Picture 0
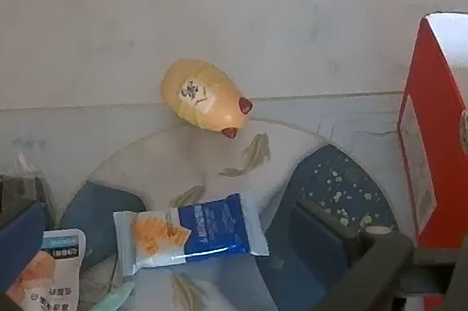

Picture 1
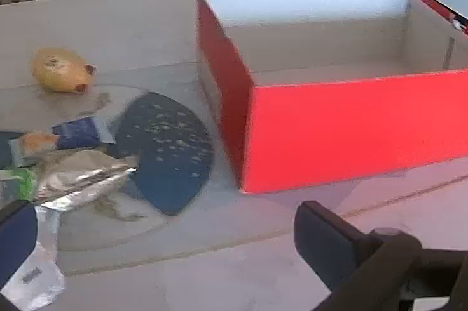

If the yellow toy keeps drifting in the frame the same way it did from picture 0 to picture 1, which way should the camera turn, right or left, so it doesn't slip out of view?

left

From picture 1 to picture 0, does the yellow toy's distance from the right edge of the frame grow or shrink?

shrink

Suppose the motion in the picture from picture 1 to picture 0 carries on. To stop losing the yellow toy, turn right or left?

right

